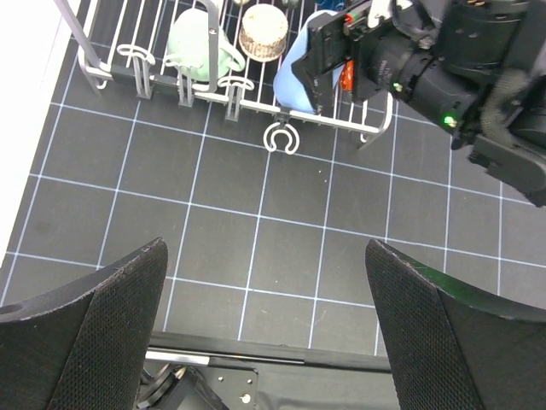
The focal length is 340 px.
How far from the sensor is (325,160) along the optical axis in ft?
1.770

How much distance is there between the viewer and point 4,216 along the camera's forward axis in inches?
17.45

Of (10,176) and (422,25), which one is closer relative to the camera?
(422,25)

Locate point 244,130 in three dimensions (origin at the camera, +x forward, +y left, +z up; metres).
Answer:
(0.524, 0.046, 0.120)

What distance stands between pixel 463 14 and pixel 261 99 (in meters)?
0.355

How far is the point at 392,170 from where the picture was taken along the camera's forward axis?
0.558 meters

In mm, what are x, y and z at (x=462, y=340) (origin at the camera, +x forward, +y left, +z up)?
(76, -44, -31)

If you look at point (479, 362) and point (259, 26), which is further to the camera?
point (259, 26)

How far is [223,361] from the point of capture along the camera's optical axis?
46.2cm

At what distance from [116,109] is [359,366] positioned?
52.6cm

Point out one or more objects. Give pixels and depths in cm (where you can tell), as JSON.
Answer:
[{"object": "C-shaped wire clip", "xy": [281, 137]}, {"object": "counter", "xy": [213, 196], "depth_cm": 49.8}]

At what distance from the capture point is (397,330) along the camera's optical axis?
0.379 ft

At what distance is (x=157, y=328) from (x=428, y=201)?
0.467m

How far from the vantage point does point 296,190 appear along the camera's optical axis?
1.714ft

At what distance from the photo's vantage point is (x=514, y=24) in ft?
0.650

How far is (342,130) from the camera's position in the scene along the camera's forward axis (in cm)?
55.3

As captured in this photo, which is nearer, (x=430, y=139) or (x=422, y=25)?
(x=422, y=25)

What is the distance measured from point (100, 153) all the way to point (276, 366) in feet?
1.301
